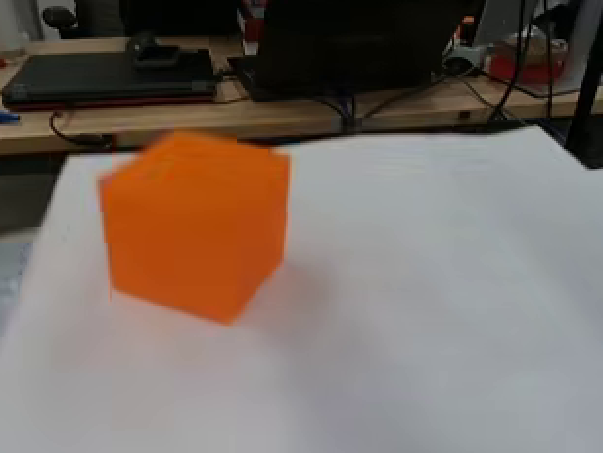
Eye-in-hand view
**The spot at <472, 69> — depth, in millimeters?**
1249 mm.

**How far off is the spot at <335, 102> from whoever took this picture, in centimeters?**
108.6 cm.

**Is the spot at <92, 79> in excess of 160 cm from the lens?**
No.

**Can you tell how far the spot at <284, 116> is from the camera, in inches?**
40.6 in.

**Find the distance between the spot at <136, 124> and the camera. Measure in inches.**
39.1 in.

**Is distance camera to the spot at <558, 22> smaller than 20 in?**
No.

